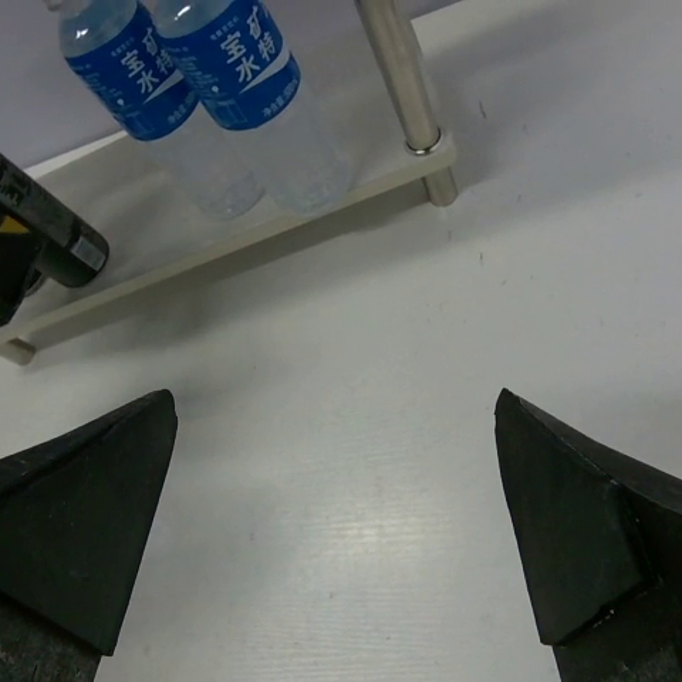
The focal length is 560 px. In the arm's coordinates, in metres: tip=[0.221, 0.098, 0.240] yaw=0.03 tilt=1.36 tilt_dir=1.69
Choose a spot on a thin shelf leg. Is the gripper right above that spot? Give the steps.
Thin shelf leg: at (390, 29)
Where the gripper would land: (489, 529)
Error right in the image ≈ -0.005 m
Error up in the image ≈ 0.267 m
Image right, in the arm's axes = (cos(yaw), sin(yaw)) = (cos(0.03), sin(0.03)) = (1.000, 0.030)
Image up, in the arm's axes = (-sin(yaw), cos(yaw)) = (-0.030, 1.000)
Move = error right · image right + error up · image up = -0.005 · (1.000, 0.030) + 0.267 · (-0.030, 1.000) = (-0.013, 0.267) m
Target = tip + move = (0.221, 0.098) + (-0.013, 0.267) = (0.208, 0.365) m
Length of the move = √((-0.013)² + 0.267²) = 0.267 m
Lined up (within 0.02 m)? 0.267 ≥ 0.02, so no
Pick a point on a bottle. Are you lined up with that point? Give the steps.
Bottle: at (229, 49)
Where the gripper would land: (489, 529)
Error right in the image ≈ -0.083 m
Error up in the image ≈ 0.231 m
Image right, in the arm's axes = (cos(yaw), sin(yaw)) = (cos(0.03), sin(0.03)) = (1.000, 0.030)
Image up, in the arm's axes = (-sin(yaw), cos(yaw)) = (-0.030, 1.000)
Move = error right · image right + error up · image up = -0.083 · (1.000, 0.030) + 0.231 · (-0.030, 1.000) = (-0.090, 0.229) m
Target = tip + move = (0.221, 0.098) + (-0.090, 0.229) = (0.131, 0.327) m
Length of the move = √((-0.090)² + 0.229²) = 0.246 m
Lined up (within 0.02 m)? 0.246 ≥ 0.02, so no
